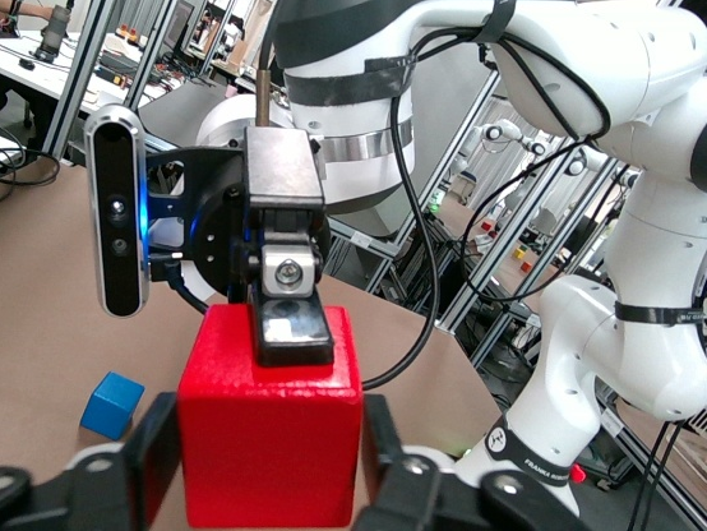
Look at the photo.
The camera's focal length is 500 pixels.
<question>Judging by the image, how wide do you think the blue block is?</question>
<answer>2.1 inches</answer>
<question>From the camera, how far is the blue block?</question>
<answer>22.8 inches</answer>
